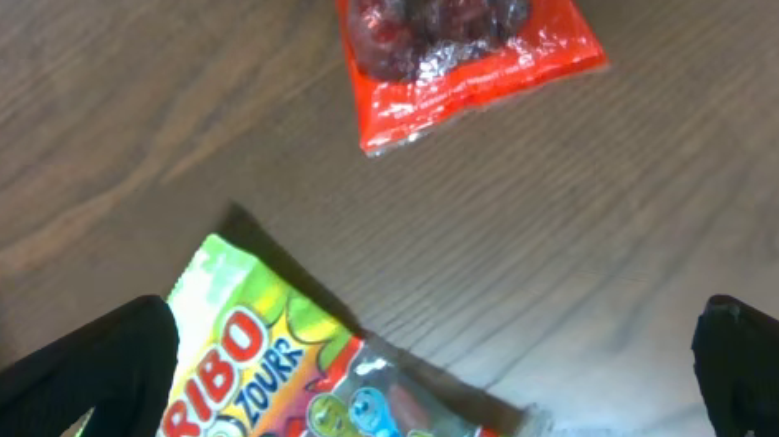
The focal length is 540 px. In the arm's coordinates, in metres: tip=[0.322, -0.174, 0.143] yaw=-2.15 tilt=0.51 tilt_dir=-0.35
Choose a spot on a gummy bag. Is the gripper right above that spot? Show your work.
Gummy bag: pixel (464, 27)
Where the gripper would land: (477, 242)
Offset right in the picture ≈ -0.004 m
Offset up in the picture ≈ 0.092 m
Picture right, in the arm's axes = (cos(yaw), sin(yaw)) = (cos(-2.15), sin(-2.15)) = (-0.547, -0.837)
Picture up, in the arm's axes = (-sin(yaw), cos(yaw)) = (0.837, -0.547)
Move = offset right × picture right + offset up × picture up = -0.004 × (-0.547, -0.837) + 0.092 × (0.837, -0.547) = (0.079, -0.047) m
Goal = tip + move = (0.322, -0.174) + (0.079, -0.047) = (0.401, -0.221) m
Length of the move = √(0.079² + (-0.047)²) = 0.092 m
Lined up (within 0.02 m)? 0.092 ≥ 0.02, so no
